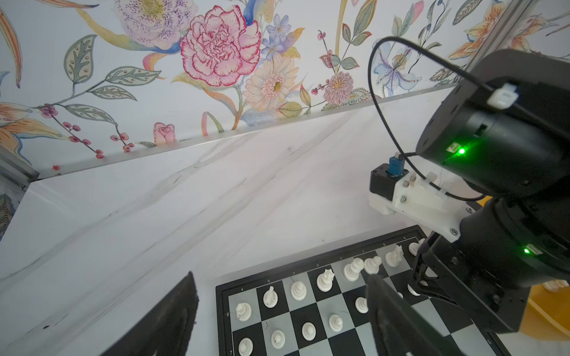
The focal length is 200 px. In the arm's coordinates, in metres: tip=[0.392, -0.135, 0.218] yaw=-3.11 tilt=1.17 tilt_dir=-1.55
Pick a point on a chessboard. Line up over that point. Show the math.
Chessboard: at (286, 318)
Where the gripper would land: (279, 328)
Error right in the image: about 0.008 m
Error up in the image: about 0.010 m
Image right, in the arm's axes = (cos(yaw), sin(yaw)) = (cos(-3.11), sin(-3.11)) = (-1.000, -0.032)
Image up, in the arm's axes = (-sin(yaw), cos(yaw)) = (0.032, -1.000)
Move = error right * image right + error up * image up = 0.008 * (-1.000, -0.032) + 0.010 * (0.032, -1.000) = (-0.008, -0.010) m
Goal = tip + move = (0.392, -0.135) + (-0.008, -0.010) = (0.384, -0.145) m
Distance to move = sqrt((-0.008)^2 + (-0.010)^2) = 0.013 m
Lined up already (within 0.02 m)? 0.013 < 0.02, so yes
